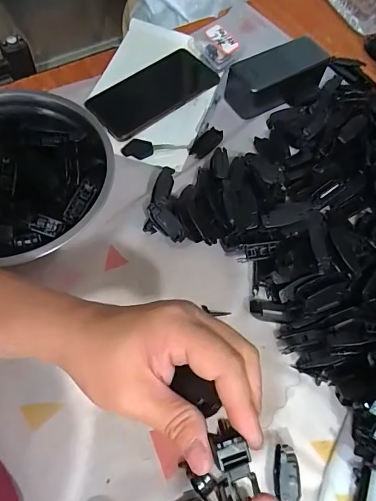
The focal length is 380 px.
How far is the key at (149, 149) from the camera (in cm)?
44.5
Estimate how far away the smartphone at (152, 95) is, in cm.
48.4
